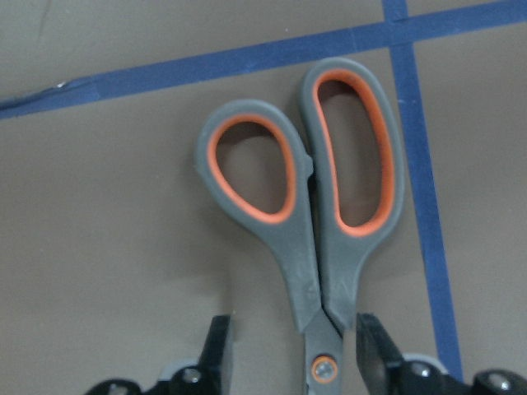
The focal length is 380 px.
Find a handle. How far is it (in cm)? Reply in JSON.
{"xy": [347, 246], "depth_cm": 14.8}
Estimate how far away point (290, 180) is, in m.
0.146
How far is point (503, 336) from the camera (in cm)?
16.6
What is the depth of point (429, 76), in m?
0.155
